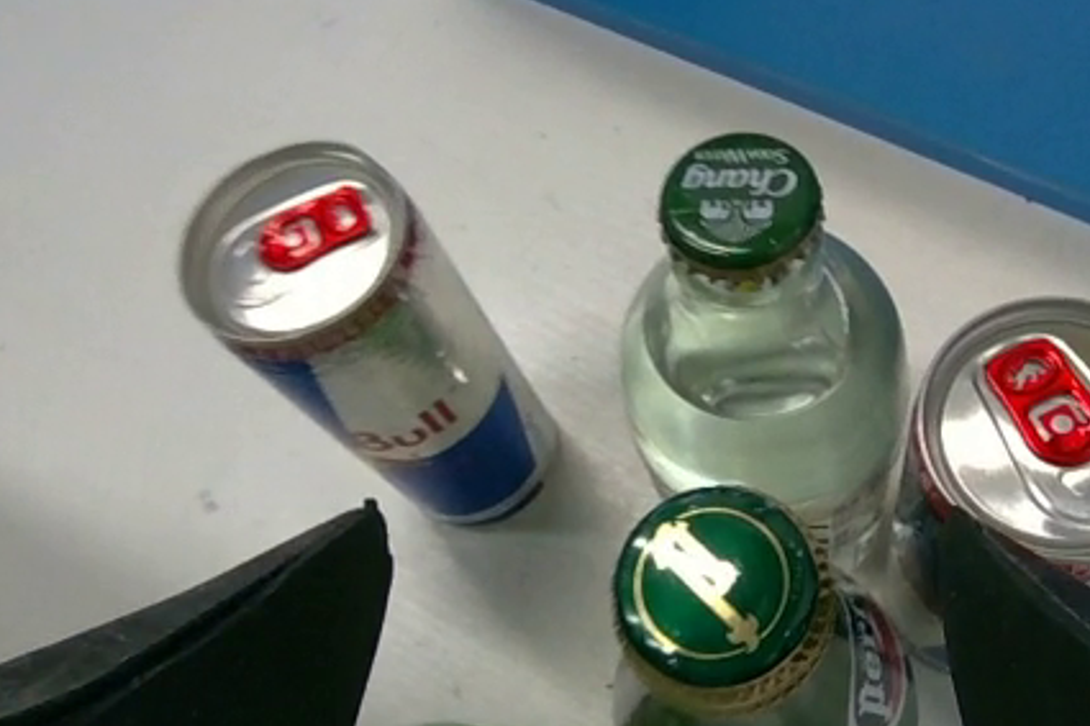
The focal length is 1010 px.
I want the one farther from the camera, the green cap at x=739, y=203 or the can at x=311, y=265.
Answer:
can
